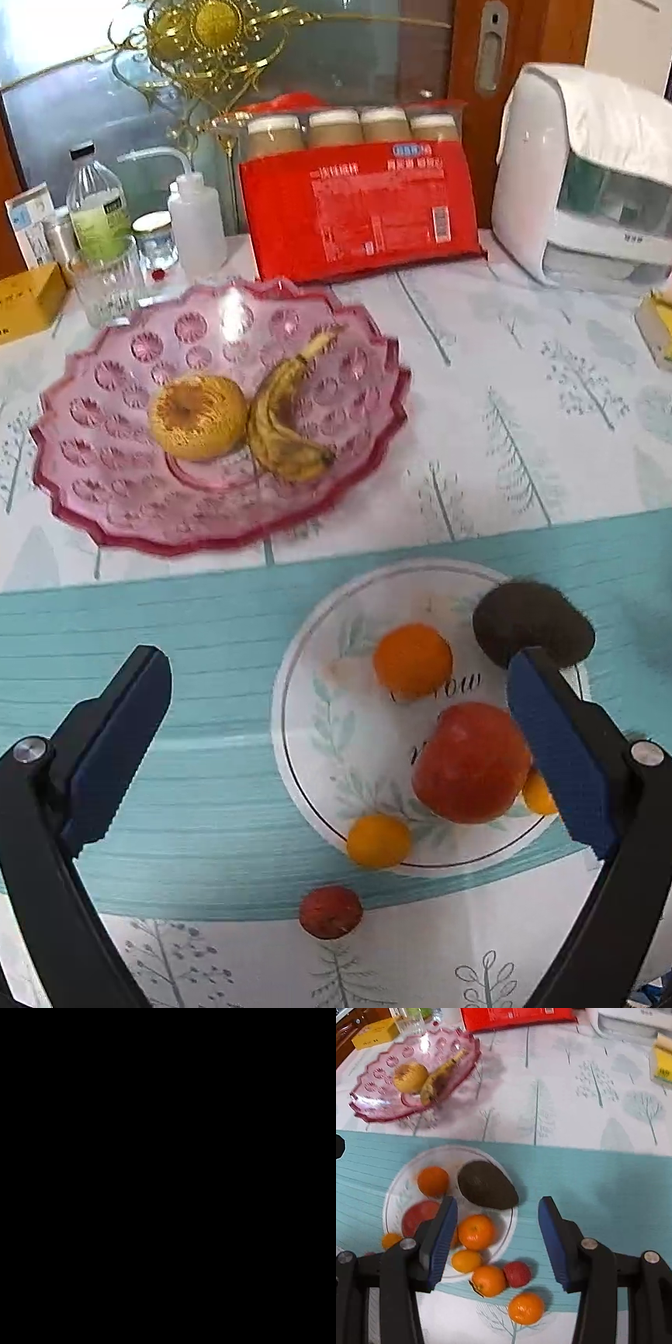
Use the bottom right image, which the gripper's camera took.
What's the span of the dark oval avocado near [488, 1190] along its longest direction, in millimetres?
It comes to about 77 millimetres.

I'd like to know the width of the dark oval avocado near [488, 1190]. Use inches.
About 2.1 inches, judging by the image.

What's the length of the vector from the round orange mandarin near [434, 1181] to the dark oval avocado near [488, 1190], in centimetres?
That's roughly 7.7 centimetres.

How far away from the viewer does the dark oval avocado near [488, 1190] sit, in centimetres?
The camera is 25.7 centimetres from the dark oval avocado near [488, 1190].

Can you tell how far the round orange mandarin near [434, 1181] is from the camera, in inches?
I'd say 11.0 inches.

